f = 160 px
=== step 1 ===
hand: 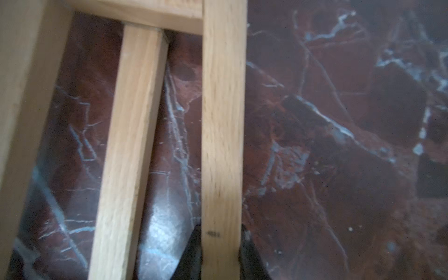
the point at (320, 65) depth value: 9 cm
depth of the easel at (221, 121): 7 cm
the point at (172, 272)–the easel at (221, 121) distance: 9 cm
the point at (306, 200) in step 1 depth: 10 cm
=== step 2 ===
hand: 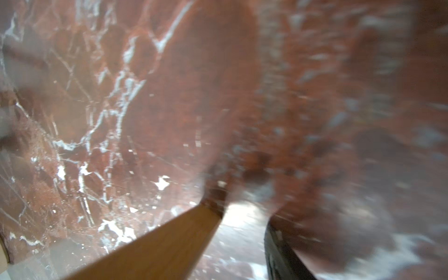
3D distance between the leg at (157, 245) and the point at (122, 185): 10 cm
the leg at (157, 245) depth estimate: 7 cm
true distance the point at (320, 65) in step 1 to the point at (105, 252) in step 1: 16 cm
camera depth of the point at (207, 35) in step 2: 9 cm
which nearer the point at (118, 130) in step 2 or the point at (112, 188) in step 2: The point at (118, 130) in step 2
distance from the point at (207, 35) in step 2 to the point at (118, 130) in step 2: 10 cm
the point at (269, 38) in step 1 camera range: 9 cm
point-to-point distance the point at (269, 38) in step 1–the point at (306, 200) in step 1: 9 cm
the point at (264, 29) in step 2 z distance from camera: 7 cm
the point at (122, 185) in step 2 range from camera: 15 cm
